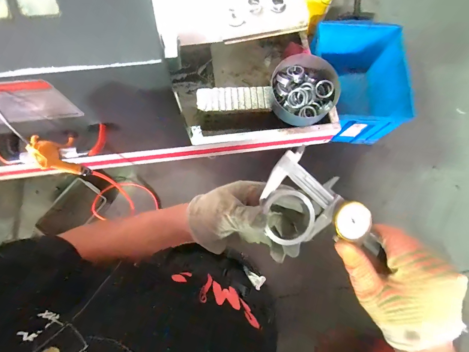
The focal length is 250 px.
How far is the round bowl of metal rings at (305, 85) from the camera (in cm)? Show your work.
Endpoints: (304, 52), (304, 126)
Actual size ~ 22.6 cm
Size in pixels = 126 - 52 = 74 px
Depth = focal length * actual size / size in pixels = 250 * 22.6 / 74 = 76.4 cm
